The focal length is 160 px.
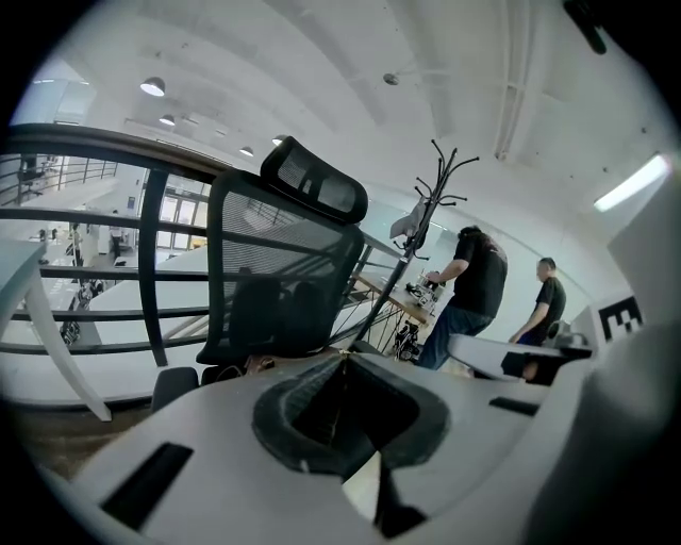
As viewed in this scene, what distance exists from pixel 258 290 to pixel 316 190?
0.33 meters

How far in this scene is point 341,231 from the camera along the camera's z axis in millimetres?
543

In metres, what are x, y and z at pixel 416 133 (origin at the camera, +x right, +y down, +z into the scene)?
(1.492, -2.777, 2.438)

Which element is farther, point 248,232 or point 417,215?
point 417,215

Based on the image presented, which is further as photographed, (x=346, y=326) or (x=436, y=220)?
(x=436, y=220)

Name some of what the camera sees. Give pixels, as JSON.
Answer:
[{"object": "black railing", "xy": [95, 135]}]

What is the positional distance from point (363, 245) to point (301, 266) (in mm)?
269

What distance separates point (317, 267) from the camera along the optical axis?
51.7 centimetres

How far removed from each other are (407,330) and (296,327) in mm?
1412

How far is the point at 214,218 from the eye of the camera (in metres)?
0.28

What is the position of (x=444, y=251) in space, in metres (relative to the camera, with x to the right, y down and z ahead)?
(2.869, -0.573, 4.039)

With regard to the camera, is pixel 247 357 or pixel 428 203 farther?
pixel 428 203

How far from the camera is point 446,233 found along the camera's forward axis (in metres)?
3.93

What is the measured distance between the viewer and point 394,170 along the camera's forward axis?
9.250ft

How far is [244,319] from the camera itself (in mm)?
383

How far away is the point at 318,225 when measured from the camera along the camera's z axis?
18.91 inches

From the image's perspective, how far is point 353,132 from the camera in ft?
10.24

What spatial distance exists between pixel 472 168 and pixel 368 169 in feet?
6.73
